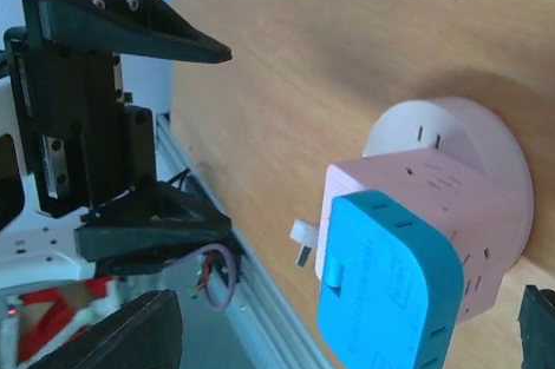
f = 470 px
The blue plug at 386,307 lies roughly 57mm from the fingertips.
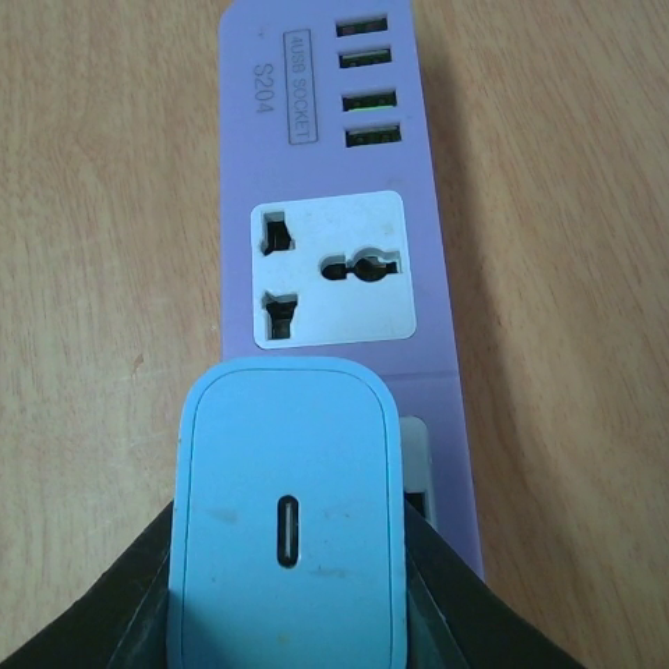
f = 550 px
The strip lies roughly 85mm from the fingertips.
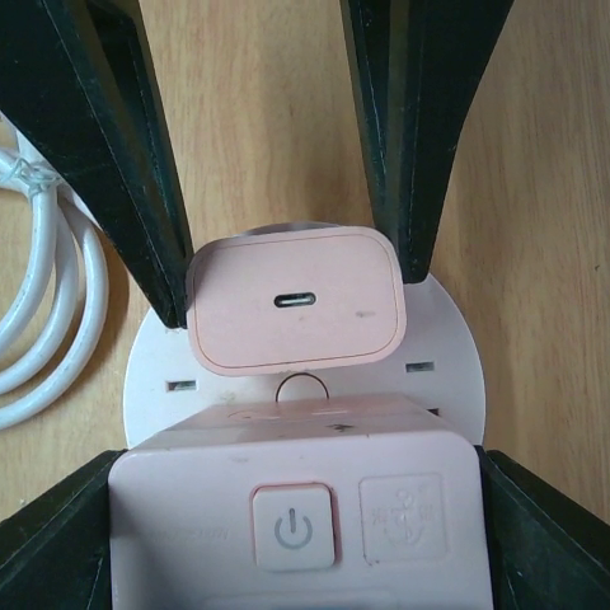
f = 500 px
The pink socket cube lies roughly 20mm from the fingertips.
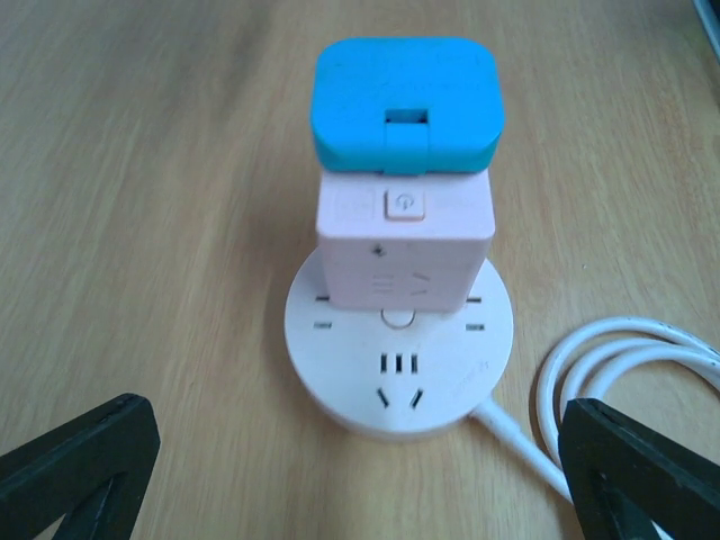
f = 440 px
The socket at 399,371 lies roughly 88mm from the fingertips.
